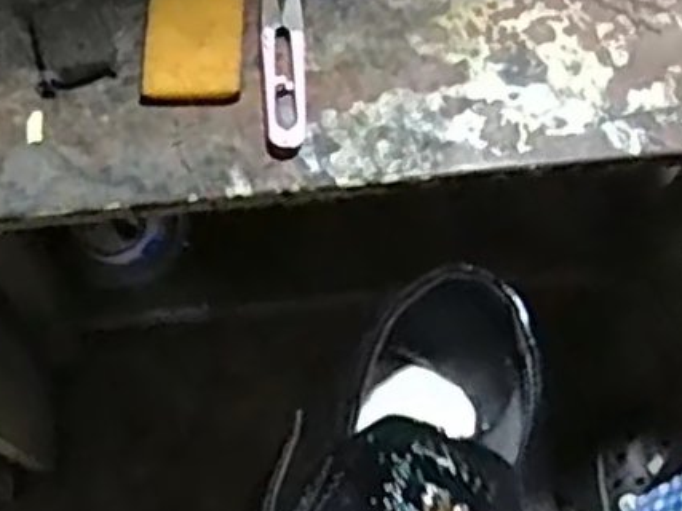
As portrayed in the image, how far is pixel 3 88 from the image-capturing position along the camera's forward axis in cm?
49.7

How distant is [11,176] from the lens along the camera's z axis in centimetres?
47.8

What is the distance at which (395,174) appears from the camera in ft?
1.605

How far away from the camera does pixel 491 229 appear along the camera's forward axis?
877 mm

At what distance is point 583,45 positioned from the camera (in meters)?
0.521

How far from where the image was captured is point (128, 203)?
477mm

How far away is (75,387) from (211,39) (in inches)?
15.55

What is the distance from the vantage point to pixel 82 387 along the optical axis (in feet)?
2.601

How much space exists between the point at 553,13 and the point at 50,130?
0.272 meters

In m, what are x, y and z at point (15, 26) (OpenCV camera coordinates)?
(-0.175, -0.123, 0.508)

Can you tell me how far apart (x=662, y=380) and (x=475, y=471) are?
1.711 feet

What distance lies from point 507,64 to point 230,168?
0.156 m

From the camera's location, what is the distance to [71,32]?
502 mm

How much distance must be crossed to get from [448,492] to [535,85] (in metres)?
0.257

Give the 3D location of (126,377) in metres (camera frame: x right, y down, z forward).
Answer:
(-0.178, 0.099, 0.799)

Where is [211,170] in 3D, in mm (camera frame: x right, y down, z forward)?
(-66, -43, 485)

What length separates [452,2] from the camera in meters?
0.527
